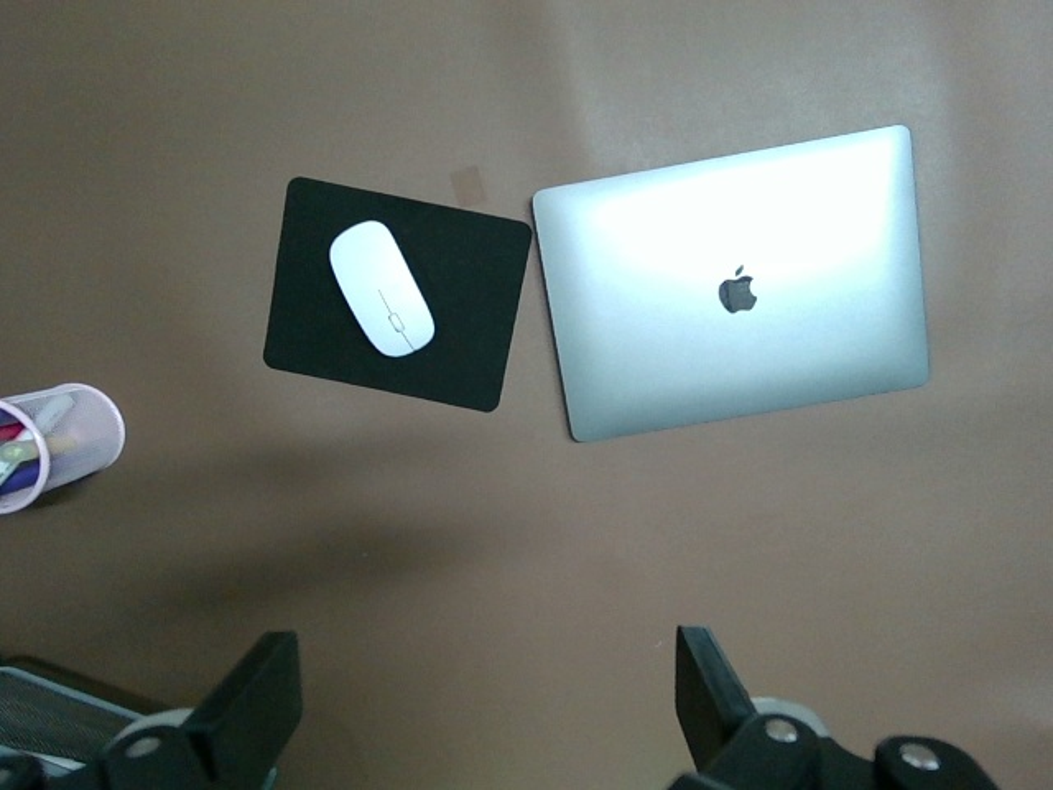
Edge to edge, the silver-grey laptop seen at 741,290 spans 20.8 cm.
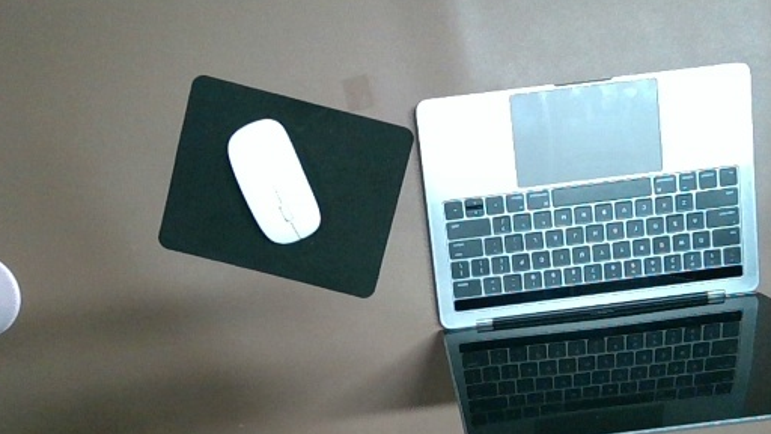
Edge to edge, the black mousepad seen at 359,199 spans 20.5 cm.
